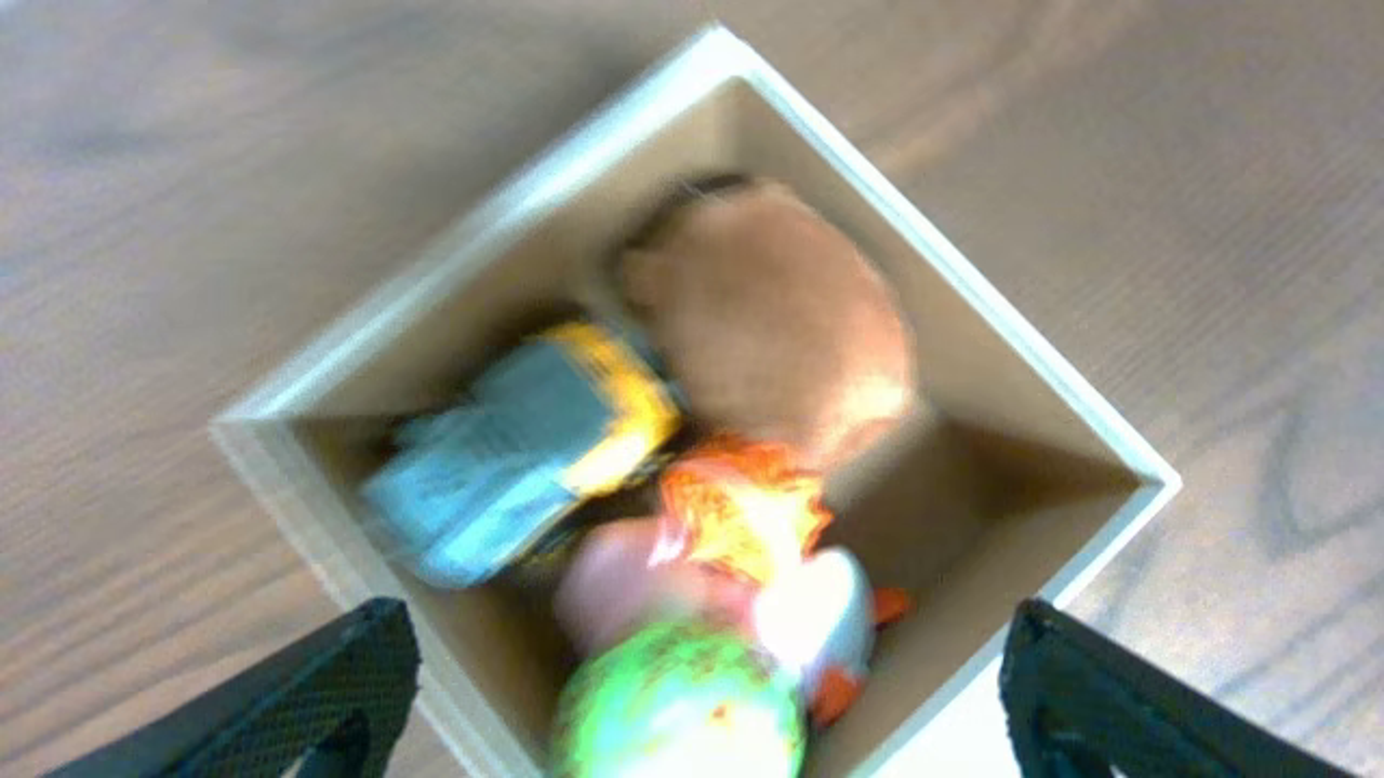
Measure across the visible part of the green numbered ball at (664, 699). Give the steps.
True size ≈ 6.5 cm
Edges: (561, 699), (794, 699)
Size in pixels = 794 - 561 = 233 px
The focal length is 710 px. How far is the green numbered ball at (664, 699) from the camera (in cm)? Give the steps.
Depth = focal length * true size / size in pixels = 710 * 6.5 / 233 = 19.8 cm
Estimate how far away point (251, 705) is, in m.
0.07
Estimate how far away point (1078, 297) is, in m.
0.31
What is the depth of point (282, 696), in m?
0.07
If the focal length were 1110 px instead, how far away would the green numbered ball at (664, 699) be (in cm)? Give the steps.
Depth = focal length * true size / size in pixels = 1110 * 6.5 / 233 = 31.0 cm
